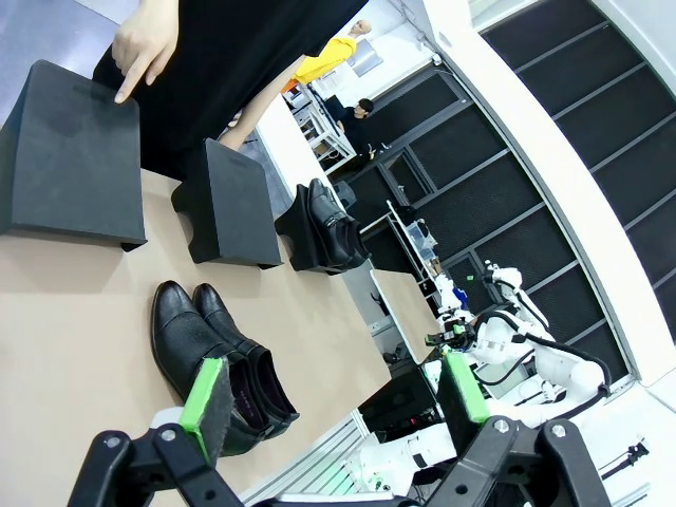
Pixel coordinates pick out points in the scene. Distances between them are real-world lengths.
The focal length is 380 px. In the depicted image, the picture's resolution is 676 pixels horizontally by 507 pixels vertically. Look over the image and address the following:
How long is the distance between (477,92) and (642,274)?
287.3 cm

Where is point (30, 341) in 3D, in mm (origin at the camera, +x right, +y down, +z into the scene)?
(-341, 91, 320)

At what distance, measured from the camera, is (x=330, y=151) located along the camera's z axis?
4.37 m

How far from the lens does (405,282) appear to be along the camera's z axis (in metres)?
2.65

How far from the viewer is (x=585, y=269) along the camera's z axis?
11.839ft

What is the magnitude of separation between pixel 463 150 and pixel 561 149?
1.24 metres

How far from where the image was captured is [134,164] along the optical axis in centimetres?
50.5

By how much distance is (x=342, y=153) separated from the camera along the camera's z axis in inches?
166.30

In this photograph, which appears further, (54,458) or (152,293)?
(152,293)

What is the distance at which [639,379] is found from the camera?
298.0 centimetres

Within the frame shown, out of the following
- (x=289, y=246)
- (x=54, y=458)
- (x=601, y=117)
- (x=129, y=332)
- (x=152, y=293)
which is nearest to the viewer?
(x=54, y=458)

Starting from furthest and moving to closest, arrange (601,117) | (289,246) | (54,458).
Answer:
(601,117), (289,246), (54,458)

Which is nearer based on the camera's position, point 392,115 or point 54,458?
point 54,458

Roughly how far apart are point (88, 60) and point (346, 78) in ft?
12.14

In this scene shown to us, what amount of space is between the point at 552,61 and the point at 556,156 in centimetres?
120.8

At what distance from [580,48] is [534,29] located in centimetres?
62.5

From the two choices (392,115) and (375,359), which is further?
(392,115)

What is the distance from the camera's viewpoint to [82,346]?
1.259ft

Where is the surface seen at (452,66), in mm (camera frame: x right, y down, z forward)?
(1488, -2495, 4368)

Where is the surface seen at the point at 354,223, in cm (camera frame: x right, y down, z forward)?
(4.9, -10.4, 110.6)

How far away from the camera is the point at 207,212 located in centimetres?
66.9

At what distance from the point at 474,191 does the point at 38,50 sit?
14.621ft

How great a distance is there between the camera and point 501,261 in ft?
13.81
